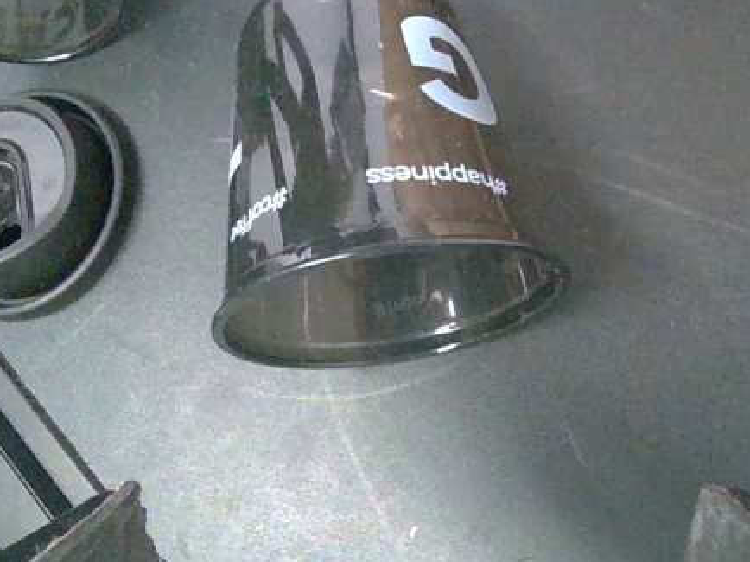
20 cm wide hole, the black-sleeved cup @ (375, 248) pass or not
A) No B) Yes
B
From the camera, how far is the small black round plastic lid @ (21, 187)?
A) 40.5 cm B) 23.6 cm
B
Estimate the real-world distance between the small black round plastic lid @ (21, 187) and the black-sleeved cup @ (375, 248).
A) 29.3 cm B) 16.8 cm
B
What's the range from the camera to the black-sleeved cup @ (375, 248)?
A) 13.2 cm B) 18.8 cm C) 9.3 cm
A
what length is the black-sleeved cup @ (375, 248)
A) 20.9 cm B) 10.8 cm
B
